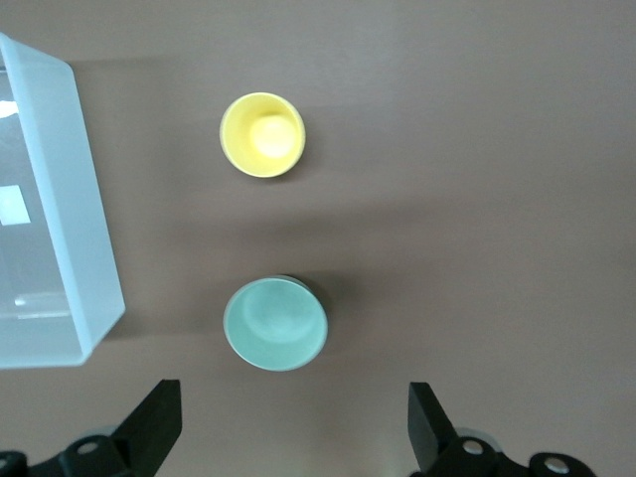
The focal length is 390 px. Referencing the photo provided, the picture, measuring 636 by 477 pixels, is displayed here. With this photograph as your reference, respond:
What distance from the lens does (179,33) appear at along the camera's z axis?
0.40 m

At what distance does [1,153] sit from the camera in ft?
1.42

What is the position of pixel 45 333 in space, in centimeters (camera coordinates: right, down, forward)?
(-32.5, 10.7, 44.9)

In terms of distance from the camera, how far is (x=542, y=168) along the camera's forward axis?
0.43 metres

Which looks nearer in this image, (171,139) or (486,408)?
(171,139)

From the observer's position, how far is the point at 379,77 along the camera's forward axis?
0.41m

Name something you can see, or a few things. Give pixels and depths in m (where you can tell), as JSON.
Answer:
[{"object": "bowl", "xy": [275, 322], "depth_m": 0.478}, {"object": "clear bin", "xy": [83, 257]}]

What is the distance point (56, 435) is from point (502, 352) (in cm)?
62.7

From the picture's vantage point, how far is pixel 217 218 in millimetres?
456

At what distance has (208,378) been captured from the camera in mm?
513

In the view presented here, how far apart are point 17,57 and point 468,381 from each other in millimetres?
597

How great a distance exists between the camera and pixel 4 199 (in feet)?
1.46

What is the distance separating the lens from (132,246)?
466mm

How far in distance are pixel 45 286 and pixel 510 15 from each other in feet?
2.01

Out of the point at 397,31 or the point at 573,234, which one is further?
the point at 573,234

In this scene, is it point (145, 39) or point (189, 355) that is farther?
point (189, 355)

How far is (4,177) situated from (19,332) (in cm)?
18.2

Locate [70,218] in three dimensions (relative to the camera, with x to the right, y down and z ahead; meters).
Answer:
(-0.251, -0.025, 0.382)
